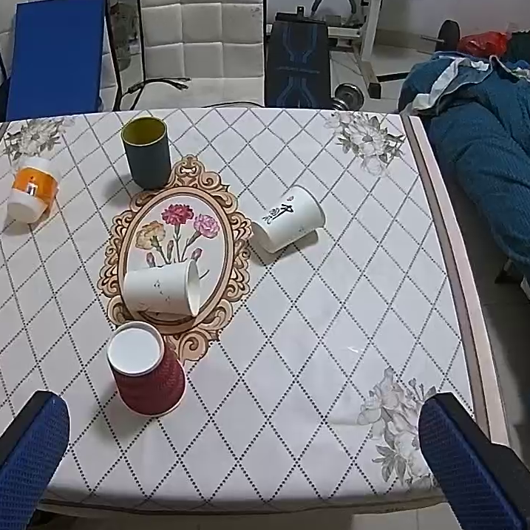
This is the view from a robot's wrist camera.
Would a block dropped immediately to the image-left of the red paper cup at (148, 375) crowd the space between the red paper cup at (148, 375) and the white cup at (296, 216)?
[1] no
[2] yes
[1] no
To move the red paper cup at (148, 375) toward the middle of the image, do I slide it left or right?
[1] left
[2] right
[2] right
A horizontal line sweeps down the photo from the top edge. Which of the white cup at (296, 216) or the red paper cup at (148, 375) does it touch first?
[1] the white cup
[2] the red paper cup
[1] the white cup
